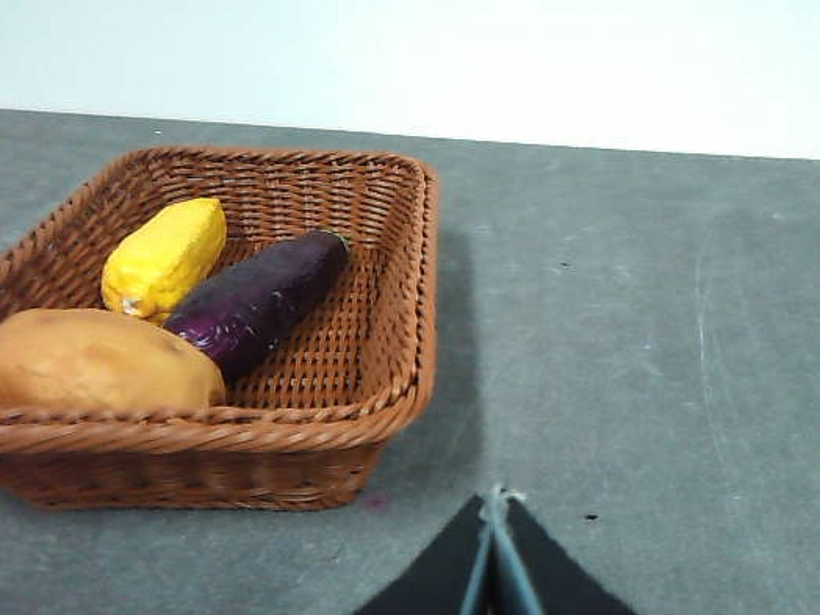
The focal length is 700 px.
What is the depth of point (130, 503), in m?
0.272
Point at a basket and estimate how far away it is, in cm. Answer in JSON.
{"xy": [302, 429], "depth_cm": 23.2}
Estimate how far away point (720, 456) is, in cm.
33.2
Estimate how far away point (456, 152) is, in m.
0.675
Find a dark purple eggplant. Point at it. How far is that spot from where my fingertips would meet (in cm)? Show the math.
Where the fingertips would meet: at (500, 509), depth ≈ 13.4 cm
Dark purple eggplant: at (240, 312), depth ≈ 31.7 cm
Ahead = object depth − fingertip depth = 31.7 − 13.4 = 18.3 cm
Right of the fingertips ≈ -11.6 cm
Down from the fingertips ≈ -5.3 cm
Straight-line distance = √(ahead² + right² + down²) = √(18.3² + (-11.6)² + (-5.3)²) = 22.3 cm
